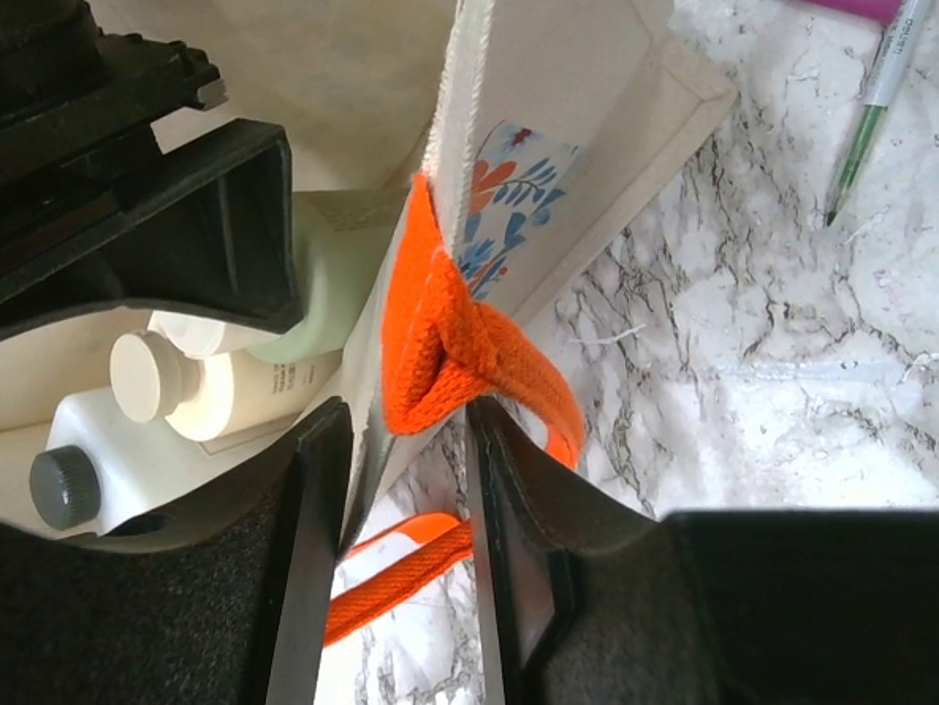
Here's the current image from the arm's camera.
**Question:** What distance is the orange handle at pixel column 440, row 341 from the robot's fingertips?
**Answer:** Approximately 0.041 meters.

